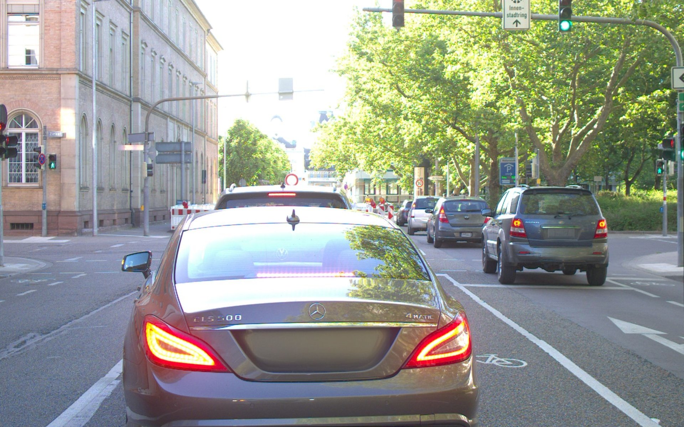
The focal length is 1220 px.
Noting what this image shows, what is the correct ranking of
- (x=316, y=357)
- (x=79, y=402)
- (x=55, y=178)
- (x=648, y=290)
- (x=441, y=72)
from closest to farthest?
(x=316, y=357)
(x=79, y=402)
(x=648, y=290)
(x=55, y=178)
(x=441, y=72)

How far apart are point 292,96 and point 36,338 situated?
34975 mm

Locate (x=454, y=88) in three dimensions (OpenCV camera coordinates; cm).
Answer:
(634, -666, 6763)

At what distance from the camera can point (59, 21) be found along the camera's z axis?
145ft

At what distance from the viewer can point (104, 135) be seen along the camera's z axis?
146 feet

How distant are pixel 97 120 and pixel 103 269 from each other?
22.1m

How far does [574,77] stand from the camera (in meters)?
47.7

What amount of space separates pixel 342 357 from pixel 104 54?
132 ft

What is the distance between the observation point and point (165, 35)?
204ft

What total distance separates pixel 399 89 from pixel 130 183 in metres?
26.3

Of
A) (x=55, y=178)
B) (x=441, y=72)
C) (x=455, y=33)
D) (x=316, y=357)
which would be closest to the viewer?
(x=316, y=357)

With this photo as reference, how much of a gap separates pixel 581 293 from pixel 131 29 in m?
37.9

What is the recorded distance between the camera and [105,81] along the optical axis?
4461cm

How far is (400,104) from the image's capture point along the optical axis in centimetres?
7193

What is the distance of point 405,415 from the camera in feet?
18.6

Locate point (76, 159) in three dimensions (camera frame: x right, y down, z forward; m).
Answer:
(-9.55, -1.81, 44.30)

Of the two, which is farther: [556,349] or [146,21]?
[146,21]

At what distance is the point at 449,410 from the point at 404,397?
218 mm

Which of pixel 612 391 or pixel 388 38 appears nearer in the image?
pixel 612 391

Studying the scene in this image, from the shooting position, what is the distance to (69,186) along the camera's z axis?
146 feet

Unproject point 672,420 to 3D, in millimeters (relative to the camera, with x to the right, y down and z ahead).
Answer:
(2277, 1441, 8364)

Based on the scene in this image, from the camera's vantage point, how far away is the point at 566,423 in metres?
8.22

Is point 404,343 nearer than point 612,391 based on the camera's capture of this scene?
Yes
